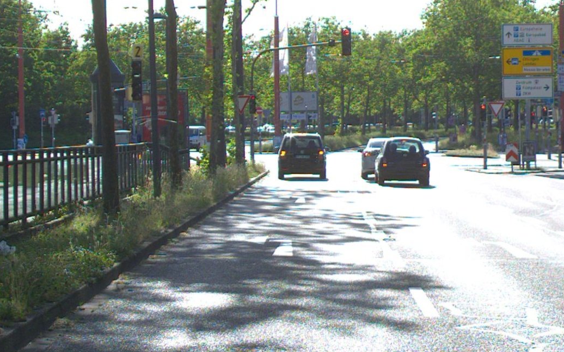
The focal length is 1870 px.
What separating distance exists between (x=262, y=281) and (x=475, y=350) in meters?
6.32

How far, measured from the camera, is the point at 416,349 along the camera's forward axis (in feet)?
43.8

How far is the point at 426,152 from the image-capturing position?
194ft

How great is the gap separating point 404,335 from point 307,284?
5.01 metres

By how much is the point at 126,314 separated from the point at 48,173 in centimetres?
852

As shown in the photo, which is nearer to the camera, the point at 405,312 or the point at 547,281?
the point at 405,312

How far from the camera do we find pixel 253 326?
1499cm

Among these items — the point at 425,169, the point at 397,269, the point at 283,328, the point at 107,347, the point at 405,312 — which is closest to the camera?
the point at 107,347

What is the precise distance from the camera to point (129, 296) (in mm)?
17683

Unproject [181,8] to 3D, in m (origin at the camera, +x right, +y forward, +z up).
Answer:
(-2.14, 39.68, 3.54)

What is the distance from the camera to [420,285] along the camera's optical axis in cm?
1915

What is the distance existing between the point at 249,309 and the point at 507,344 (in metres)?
3.29

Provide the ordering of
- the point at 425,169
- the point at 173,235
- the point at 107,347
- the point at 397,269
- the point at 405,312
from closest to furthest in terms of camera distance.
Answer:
the point at 107,347, the point at 405,312, the point at 397,269, the point at 173,235, the point at 425,169

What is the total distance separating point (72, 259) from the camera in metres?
19.4

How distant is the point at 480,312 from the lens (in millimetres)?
16166

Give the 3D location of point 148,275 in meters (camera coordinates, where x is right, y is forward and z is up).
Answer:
(-1.40, 19.77, -1.05)

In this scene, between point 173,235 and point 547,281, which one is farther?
point 173,235

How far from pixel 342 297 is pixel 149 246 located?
17.3 ft

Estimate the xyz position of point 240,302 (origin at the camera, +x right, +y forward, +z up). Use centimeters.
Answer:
(-37, 1696, -115)

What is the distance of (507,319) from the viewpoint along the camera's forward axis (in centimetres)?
1564

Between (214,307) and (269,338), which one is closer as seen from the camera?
(269,338)

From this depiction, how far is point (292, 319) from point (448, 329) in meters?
1.49

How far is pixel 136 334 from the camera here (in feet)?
47.0
